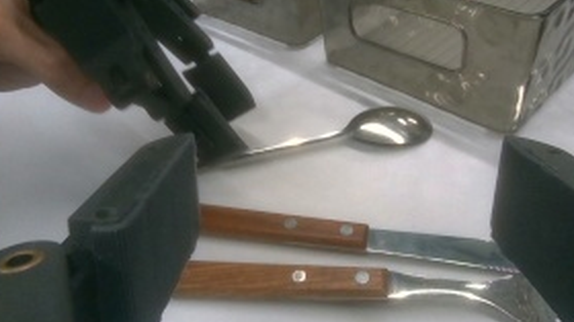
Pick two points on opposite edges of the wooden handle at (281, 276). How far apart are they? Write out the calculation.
Physical size ≈ 1.3 cm
Edge pixels: (281, 297), (282, 265)
Size in the image = √((282 - 281)² + (297 - 265)²) = 32 px
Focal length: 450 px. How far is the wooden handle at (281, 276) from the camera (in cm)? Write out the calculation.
Distance from the camera = focal length × physical size / size in the image = 450 × 1.3 / 32 = 18.3 cm
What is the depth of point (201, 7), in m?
0.432
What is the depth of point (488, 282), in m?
0.189
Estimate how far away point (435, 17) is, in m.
0.247
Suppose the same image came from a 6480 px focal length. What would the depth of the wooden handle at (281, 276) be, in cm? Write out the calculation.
Distance from the camera = focal length × physical size / size in the image = 6480 × 1.3 / 32 = 263.2 cm
